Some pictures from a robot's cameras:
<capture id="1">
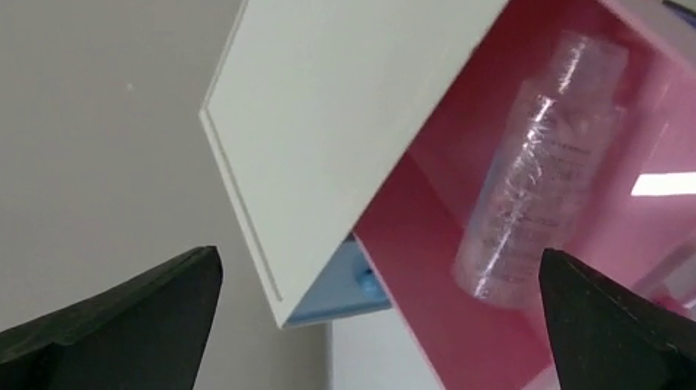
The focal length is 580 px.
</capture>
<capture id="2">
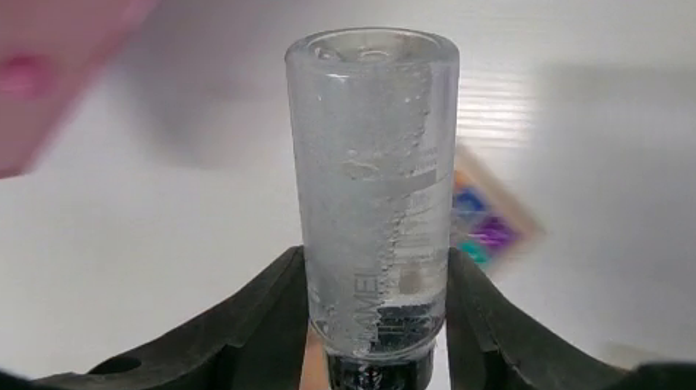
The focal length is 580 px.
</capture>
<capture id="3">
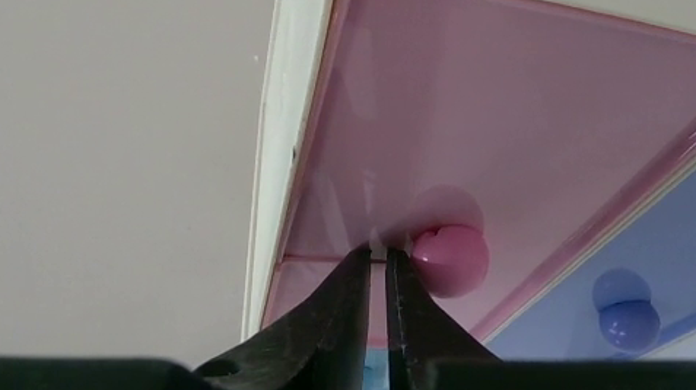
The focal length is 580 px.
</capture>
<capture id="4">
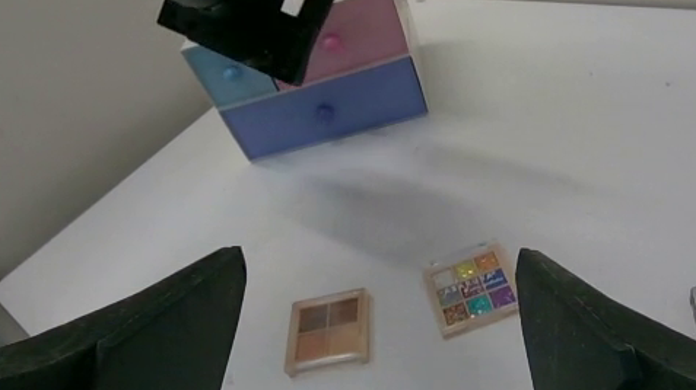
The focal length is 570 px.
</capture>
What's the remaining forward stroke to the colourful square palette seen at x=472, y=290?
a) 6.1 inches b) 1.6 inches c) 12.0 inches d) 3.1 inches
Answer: a) 6.1 inches
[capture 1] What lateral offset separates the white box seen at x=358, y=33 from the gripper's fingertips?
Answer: 0.5 inches left.
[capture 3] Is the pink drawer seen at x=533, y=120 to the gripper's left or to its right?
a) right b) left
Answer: a) right
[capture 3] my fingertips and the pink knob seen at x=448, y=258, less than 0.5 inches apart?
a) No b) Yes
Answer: a) No
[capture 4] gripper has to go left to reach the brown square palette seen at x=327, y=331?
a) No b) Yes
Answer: b) Yes
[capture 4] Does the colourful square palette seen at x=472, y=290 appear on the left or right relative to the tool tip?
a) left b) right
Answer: b) right
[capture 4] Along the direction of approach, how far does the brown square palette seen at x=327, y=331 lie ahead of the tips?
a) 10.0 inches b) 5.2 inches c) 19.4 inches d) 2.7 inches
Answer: b) 5.2 inches
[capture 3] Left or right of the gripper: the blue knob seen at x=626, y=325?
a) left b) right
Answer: b) right
